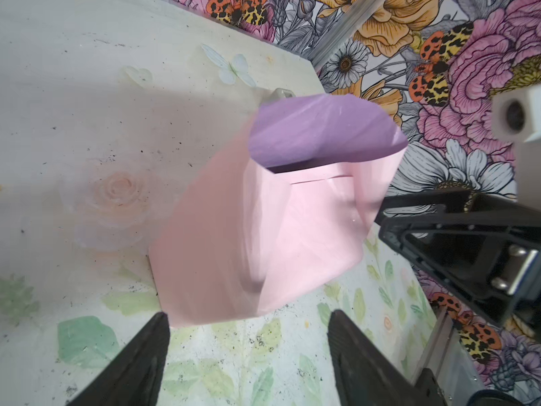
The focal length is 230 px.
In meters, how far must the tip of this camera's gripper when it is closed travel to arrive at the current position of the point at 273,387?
0.213

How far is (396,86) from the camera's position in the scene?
609 mm

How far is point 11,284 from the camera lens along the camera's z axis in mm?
153

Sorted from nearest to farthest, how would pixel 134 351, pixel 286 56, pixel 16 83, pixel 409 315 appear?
pixel 134 351, pixel 16 83, pixel 409 315, pixel 286 56

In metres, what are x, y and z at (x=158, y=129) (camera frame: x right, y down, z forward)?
(-0.144, -0.087, 0.276)

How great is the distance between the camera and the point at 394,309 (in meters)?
0.467

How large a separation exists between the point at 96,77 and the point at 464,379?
2.727ft

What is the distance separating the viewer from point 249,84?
439mm

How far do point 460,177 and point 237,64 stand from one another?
0.546 metres

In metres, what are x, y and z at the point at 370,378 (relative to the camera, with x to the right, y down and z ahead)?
(0.028, 0.046, 0.069)

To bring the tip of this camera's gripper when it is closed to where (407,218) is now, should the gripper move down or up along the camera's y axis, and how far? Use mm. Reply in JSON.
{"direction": "up", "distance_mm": 38}

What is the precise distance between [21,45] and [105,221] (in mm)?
196

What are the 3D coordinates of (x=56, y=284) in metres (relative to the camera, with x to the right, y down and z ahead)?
(-0.171, 0.061, 0.169)

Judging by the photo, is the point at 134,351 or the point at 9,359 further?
the point at 9,359

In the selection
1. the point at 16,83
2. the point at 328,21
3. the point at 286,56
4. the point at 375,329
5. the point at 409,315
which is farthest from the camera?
the point at 328,21

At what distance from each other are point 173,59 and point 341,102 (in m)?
0.315

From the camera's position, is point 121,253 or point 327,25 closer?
point 121,253

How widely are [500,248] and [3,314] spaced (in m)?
0.327

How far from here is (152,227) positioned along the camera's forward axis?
0.231 meters

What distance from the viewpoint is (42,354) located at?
0.501 feet

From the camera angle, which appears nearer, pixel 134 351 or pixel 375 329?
pixel 134 351

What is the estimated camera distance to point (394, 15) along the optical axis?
0.585 metres

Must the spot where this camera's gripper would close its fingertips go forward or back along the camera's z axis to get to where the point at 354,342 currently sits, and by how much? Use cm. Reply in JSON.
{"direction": "back", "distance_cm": 1.7}

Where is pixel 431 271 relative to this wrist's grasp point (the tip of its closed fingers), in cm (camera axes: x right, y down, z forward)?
(12.0, -0.4, 7.5)

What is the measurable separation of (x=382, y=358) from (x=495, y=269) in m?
0.129

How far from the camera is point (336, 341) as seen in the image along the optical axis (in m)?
0.093

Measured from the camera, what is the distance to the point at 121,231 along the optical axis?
0.211 metres
